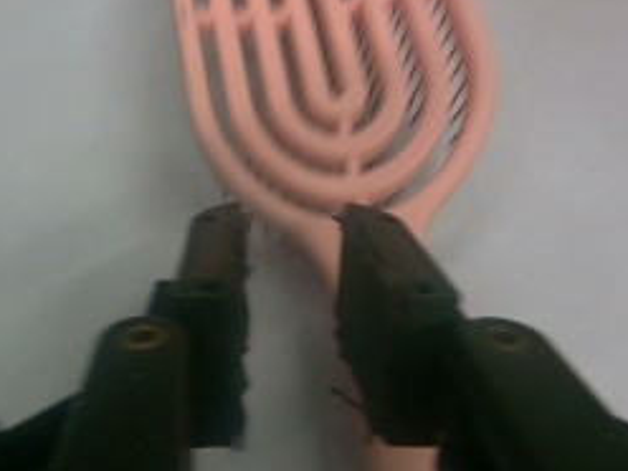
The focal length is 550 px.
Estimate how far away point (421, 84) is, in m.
0.132
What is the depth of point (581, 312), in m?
0.141
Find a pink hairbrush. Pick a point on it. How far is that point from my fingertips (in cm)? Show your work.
Where the fingertips would meet: at (287, 270), depth: about 11.4 cm
Pink hairbrush: at (335, 51), depth: about 13.3 cm
Ahead = object depth - fingertip depth = 13.3 - 11.4 = 1.9 cm
Right of the fingertips: about 1.3 cm
Down from the fingertips: about -5.2 cm
Total distance = sqrt(ahead^2 + right^2 + down^2) = sqrt(1.9^2 + 1.3^2 + (-5.2)^2) = 5.7 cm
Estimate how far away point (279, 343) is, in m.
0.144
